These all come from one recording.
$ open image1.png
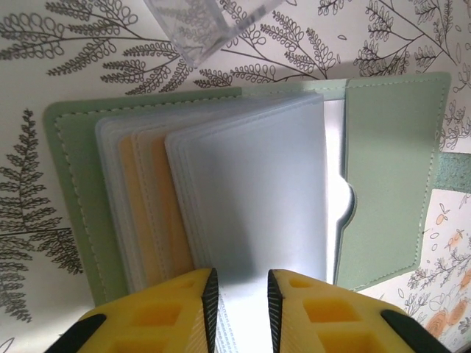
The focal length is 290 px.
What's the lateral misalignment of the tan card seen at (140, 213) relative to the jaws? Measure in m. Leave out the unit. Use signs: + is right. -0.031
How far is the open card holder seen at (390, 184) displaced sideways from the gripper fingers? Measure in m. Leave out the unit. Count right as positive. +0.077
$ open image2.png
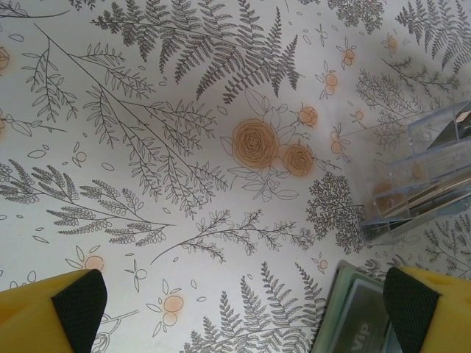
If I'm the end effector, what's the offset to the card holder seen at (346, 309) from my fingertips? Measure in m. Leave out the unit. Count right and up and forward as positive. +0.089, -0.133, +0.098
